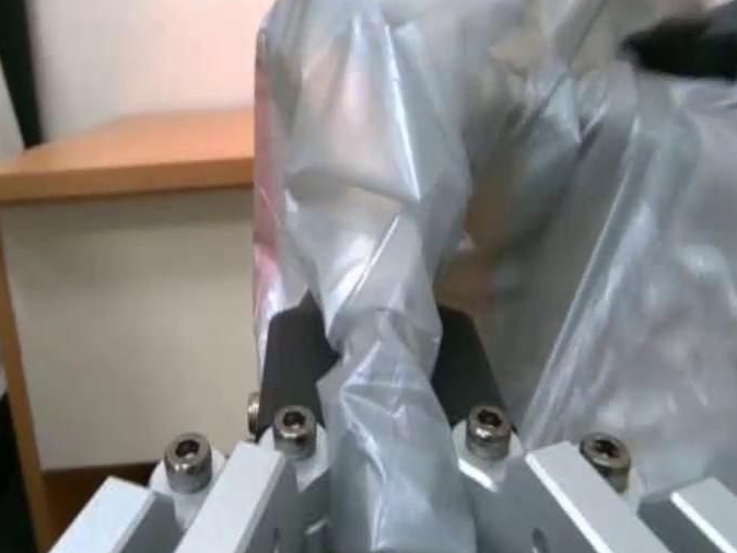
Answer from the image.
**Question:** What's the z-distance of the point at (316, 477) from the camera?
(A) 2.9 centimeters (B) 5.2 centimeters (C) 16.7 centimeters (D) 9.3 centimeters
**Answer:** D

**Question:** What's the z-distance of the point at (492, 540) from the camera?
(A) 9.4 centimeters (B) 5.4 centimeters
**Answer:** A

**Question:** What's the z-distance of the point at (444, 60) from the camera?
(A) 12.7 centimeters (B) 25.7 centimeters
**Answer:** A

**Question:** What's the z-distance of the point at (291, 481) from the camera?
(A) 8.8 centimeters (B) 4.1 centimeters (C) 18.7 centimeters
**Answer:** A

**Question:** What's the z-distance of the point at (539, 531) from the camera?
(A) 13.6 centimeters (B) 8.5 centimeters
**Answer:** B

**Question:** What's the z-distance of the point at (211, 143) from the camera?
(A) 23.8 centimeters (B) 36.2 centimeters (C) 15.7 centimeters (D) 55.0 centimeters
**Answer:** B

